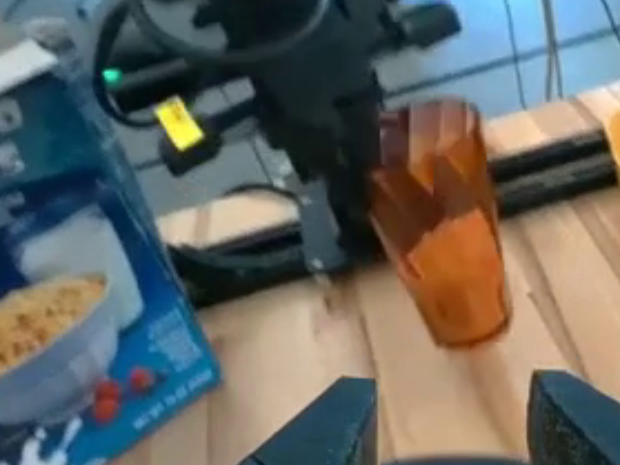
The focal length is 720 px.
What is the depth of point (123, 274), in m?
0.504
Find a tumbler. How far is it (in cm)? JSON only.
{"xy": [443, 228], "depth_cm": 45.8}
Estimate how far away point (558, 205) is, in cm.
66.9
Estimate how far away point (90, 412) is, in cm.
52.0
